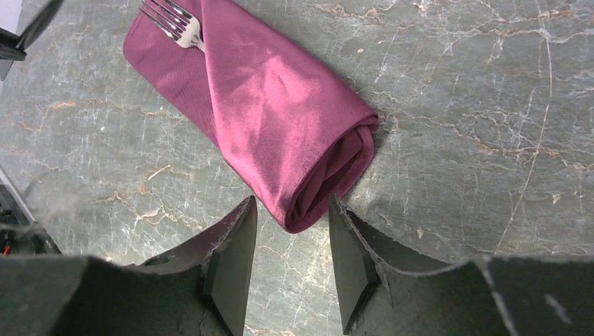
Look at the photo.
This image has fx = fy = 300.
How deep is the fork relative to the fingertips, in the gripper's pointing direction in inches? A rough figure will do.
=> 7
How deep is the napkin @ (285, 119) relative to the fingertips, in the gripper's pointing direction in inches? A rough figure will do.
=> 2
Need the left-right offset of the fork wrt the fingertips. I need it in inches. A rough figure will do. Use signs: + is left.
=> 4
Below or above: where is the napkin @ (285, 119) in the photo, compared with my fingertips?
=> above
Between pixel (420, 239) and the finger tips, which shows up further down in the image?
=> pixel (420, 239)
